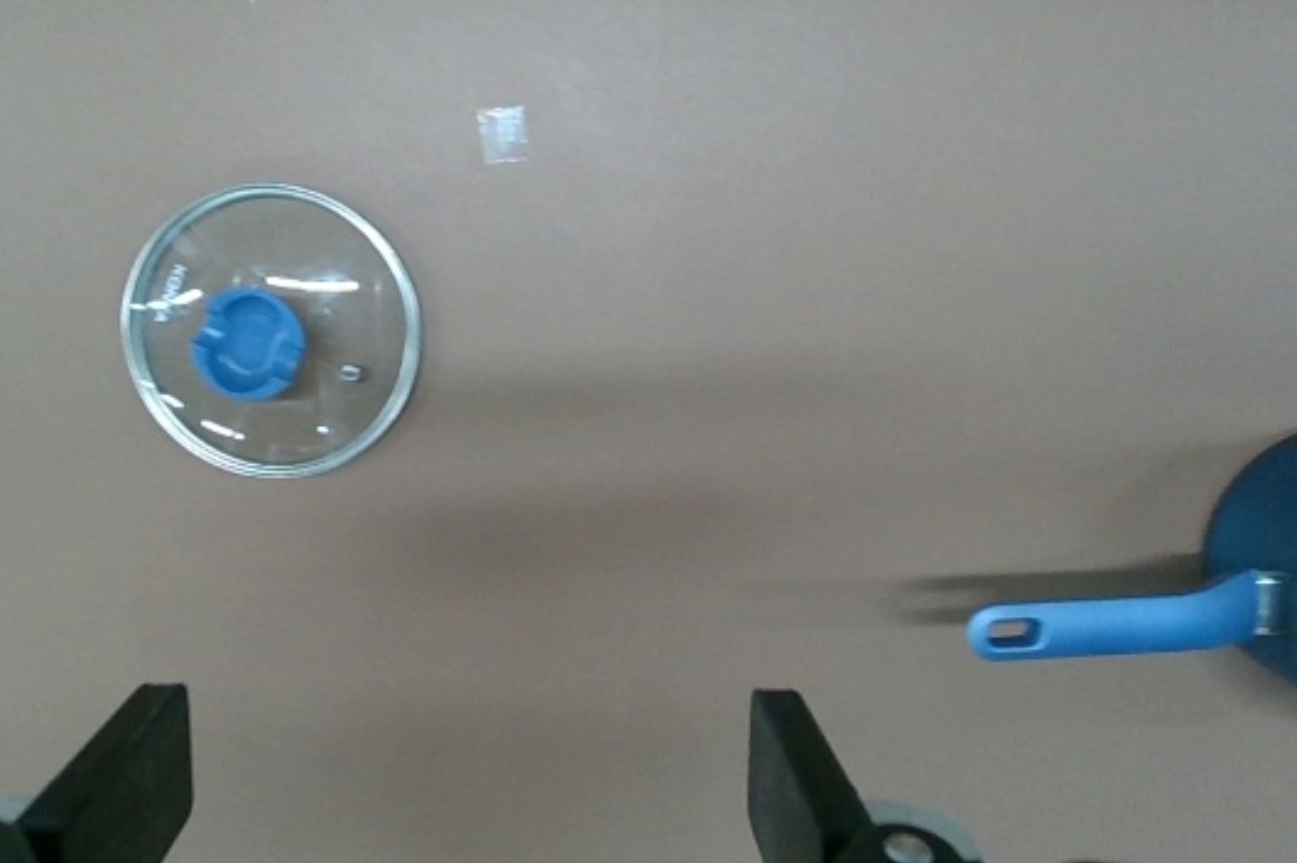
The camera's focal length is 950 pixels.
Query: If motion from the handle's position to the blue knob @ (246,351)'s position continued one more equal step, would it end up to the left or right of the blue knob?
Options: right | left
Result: left
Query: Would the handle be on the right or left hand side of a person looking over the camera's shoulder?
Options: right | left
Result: right
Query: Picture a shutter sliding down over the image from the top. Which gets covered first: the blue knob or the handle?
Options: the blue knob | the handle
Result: the blue knob
